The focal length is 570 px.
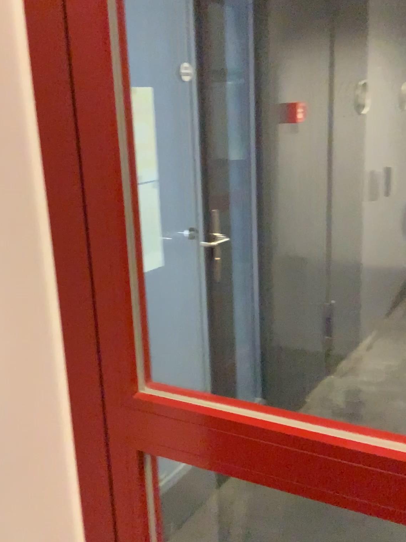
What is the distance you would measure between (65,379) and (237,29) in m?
1.71

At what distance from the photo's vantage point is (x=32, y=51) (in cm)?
79

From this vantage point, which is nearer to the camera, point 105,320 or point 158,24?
point 105,320

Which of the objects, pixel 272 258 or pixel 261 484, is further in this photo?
pixel 272 258

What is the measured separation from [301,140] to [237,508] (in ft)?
5.24

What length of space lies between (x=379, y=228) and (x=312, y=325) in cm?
112

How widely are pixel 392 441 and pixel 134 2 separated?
3.47 ft

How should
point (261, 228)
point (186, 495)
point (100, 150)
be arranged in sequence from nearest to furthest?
point (100, 150) < point (186, 495) < point (261, 228)

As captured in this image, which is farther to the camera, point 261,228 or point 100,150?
point 261,228

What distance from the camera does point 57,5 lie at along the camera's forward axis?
2.49 ft

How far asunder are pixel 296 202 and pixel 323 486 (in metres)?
2.03

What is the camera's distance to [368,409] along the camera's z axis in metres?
2.94

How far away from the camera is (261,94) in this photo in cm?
250

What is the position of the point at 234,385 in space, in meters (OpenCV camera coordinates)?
(0.14, 0.51, 2.56)

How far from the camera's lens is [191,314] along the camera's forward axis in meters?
1.57

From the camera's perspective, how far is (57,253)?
0.87 meters

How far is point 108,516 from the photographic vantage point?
987 mm

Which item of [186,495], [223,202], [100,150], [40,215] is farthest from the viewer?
[223,202]

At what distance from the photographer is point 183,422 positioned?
85 cm

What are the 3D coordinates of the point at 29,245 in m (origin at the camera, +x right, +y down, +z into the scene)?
(-0.26, -0.04, 0.85)

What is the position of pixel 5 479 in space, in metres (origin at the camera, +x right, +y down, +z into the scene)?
(-0.29, 0.31, 0.85)

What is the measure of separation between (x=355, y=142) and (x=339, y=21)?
64 cm

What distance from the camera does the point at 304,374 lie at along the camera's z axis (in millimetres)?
2936
